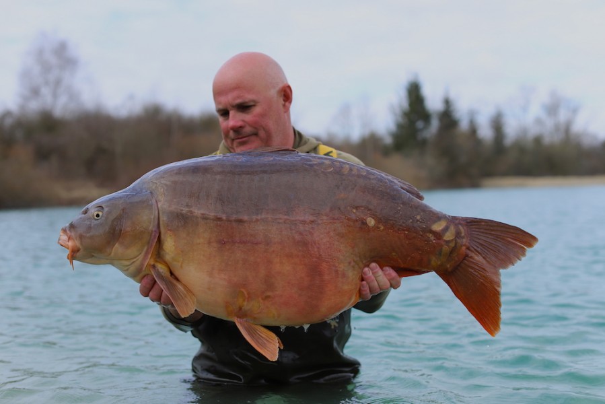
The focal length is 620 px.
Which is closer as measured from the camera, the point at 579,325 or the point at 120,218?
the point at 120,218

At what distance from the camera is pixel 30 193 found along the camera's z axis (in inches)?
1268

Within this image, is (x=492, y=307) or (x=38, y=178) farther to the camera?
(x=38, y=178)

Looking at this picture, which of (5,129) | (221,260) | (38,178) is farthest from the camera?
(5,129)

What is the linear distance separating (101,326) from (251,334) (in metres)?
4.99

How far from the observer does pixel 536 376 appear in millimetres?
4820

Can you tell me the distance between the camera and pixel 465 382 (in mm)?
4703

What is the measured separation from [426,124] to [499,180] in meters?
8.81

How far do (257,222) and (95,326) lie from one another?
5242 millimetres

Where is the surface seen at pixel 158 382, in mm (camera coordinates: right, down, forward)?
(-1146, 1433, 4930)

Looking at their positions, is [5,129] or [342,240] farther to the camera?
[5,129]

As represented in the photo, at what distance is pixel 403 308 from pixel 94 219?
18.8 ft

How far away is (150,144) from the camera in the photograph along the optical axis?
4166 centimetres

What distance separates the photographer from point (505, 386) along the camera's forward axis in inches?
180

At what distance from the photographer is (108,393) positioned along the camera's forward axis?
184 inches

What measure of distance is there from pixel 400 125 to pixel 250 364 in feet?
191

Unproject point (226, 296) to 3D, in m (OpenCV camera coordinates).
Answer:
(-0.37, 0.46, 3.01)

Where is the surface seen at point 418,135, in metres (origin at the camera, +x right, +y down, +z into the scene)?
(11.35, -6.56, 60.72)

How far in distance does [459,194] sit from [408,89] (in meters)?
22.4

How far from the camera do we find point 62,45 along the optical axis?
51594mm

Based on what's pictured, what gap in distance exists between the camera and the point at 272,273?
299 centimetres

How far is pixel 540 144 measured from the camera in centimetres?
6119

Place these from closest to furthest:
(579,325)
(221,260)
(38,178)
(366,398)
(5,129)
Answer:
(221,260), (366,398), (579,325), (38,178), (5,129)
